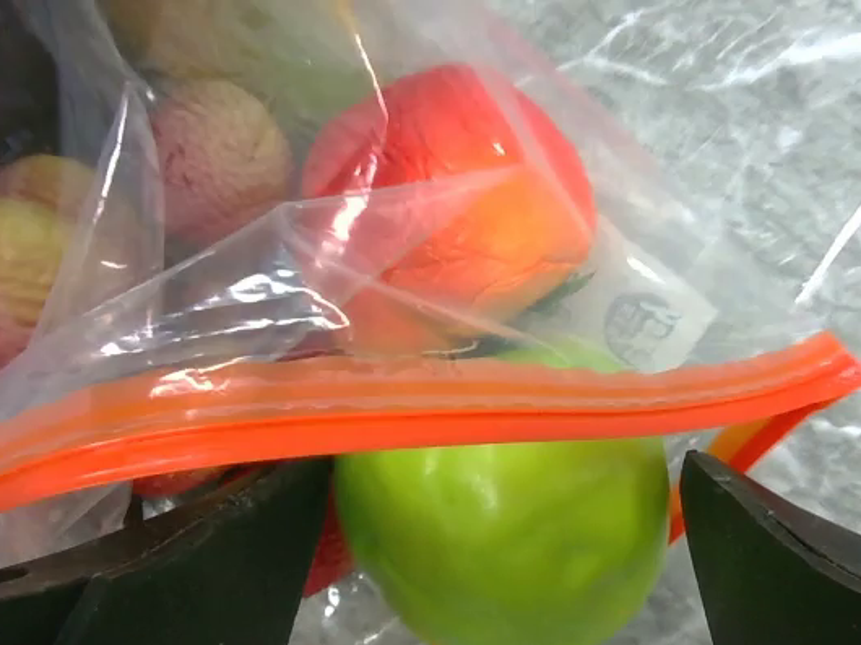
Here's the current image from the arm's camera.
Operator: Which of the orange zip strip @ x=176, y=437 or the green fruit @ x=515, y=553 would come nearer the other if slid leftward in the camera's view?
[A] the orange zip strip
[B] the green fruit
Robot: B
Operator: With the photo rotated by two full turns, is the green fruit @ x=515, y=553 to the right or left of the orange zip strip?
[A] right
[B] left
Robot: A
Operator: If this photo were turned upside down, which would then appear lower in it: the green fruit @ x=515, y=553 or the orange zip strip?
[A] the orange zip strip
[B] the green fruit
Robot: A
